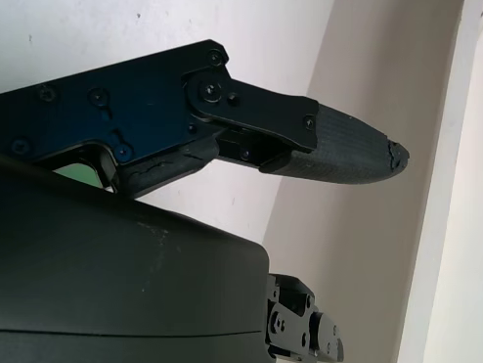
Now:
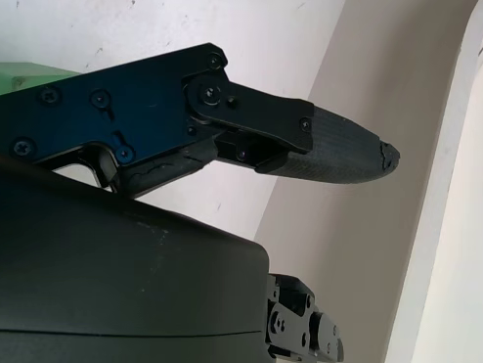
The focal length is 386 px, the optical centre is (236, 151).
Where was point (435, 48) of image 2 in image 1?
[435, 17]
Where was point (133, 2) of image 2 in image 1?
[138, 16]
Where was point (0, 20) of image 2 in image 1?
[16, 57]
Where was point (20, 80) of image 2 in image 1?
hidden
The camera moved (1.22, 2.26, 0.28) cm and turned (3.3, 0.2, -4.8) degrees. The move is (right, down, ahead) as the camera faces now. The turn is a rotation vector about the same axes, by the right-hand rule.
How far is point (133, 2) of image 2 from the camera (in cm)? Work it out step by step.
Match in image 1: (138, 16)
Lens distortion: small
Without the rotation = (138, 16) rotated by (-3.3, -0.2, 4.8) degrees = (149, 33)
Disparity in y = 33 - 2 = 31 px
Pixels from centre = 33 - 151 = -118 px
Depth = (focal length * move down - pixels from centre * move ahead) / disparity = (386 * 2.26 - (-118) * 0.28) / 31 = (872.36 - (-33.04)) / 31 = 905.4 / 31 = 29.2 cm
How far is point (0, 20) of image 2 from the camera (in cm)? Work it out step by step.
Match in image 1: (16, 57)
Lens distortion: small
Without the rotation = (16, 57) rotated by (-3.3, -0.2, 4.8) degrees = (25, 62)
Disparity in y = 62 - 20 = 42 px
Pixels from centre = 62 - 151 = -89 px
Depth = (focal length * move down - pixels from centre * move ahead) / disparity = (386 * 2.26 - (-89) * 0.28) / 42 = (872.36 - (-24.92)) / 42 = 897.28 / 42 = 21.4 cm
